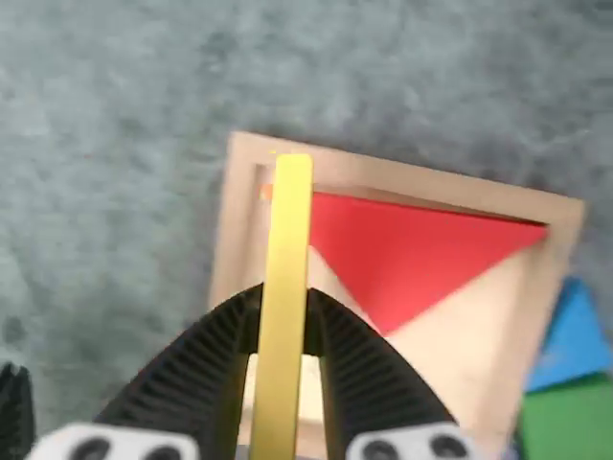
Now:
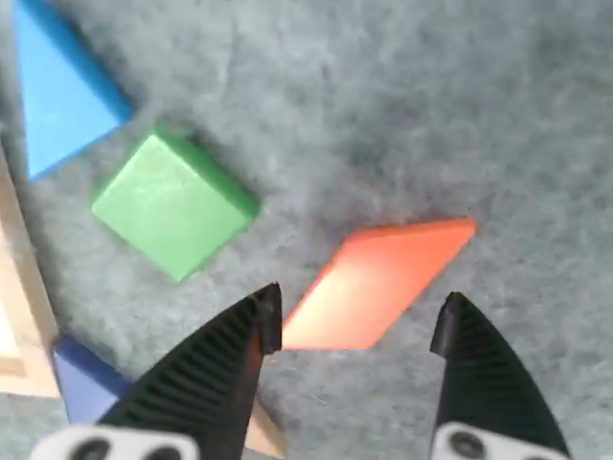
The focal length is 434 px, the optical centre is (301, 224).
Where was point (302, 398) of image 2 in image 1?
out of view
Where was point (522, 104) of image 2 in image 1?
out of view
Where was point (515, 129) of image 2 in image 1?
out of view
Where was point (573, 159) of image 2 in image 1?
out of view
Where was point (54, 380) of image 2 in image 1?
out of view
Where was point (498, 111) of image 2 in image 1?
out of view
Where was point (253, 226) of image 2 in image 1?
out of view
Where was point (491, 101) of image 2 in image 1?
out of view
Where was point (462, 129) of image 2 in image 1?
out of view
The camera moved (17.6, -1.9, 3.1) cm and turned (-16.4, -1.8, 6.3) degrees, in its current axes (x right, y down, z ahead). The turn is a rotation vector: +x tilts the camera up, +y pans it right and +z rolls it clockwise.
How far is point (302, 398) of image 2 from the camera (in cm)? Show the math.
Same point in image 1: out of view, so can't triangulate
Estimated depth ≈ 16.3 cm
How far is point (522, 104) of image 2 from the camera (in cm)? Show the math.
Same point in image 1: out of view, so can't triangulate
Estimated depth ≈ 10.2 cm
